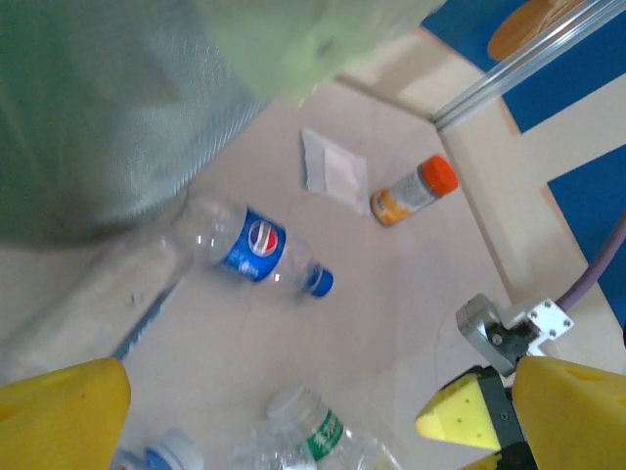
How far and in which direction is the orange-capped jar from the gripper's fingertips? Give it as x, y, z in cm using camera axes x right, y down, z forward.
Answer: (12.7, -8.9, 38.9)
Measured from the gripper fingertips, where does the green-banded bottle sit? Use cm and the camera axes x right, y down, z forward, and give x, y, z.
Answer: (-0.2, 10.9, 18.7)
